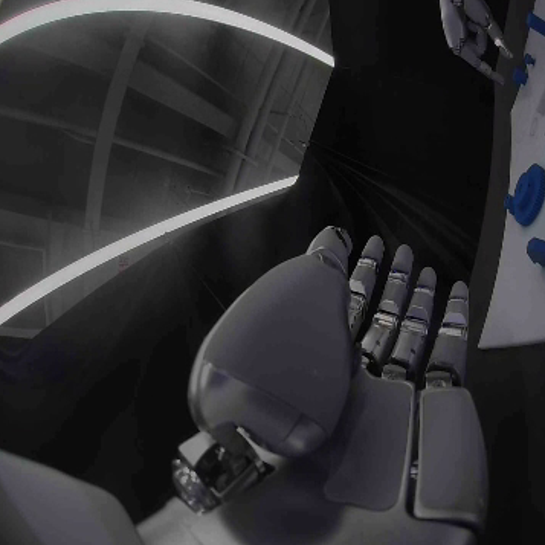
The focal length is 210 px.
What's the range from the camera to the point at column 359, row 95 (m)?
1.072m
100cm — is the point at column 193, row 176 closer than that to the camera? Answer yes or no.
No
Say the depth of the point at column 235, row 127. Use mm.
2124mm
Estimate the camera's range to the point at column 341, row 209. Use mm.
1029mm
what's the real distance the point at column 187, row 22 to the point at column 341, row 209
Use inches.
79.0in
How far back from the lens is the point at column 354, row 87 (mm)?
1093mm
